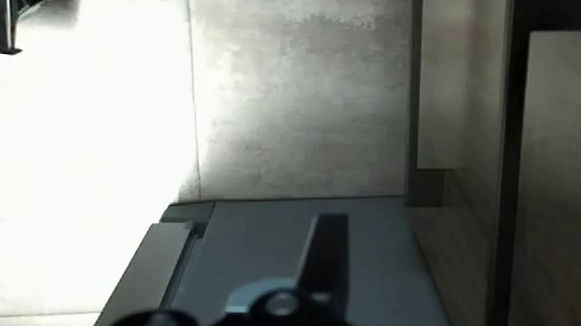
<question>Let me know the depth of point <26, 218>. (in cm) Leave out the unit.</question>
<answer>94.7</answer>
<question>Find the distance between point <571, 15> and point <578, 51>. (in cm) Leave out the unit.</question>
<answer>1.6</answer>
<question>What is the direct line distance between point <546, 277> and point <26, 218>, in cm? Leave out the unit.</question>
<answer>77.5</answer>
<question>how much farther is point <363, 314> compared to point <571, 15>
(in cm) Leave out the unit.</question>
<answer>33.7</answer>
